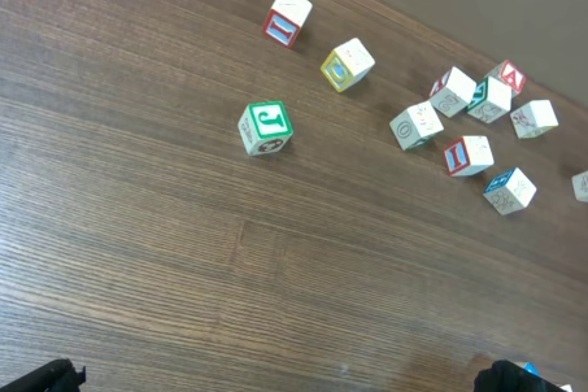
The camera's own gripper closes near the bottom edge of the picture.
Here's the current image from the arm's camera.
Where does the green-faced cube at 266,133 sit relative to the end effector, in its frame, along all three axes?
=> 1.5 cm left, 0.0 cm up and 24.7 cm forward
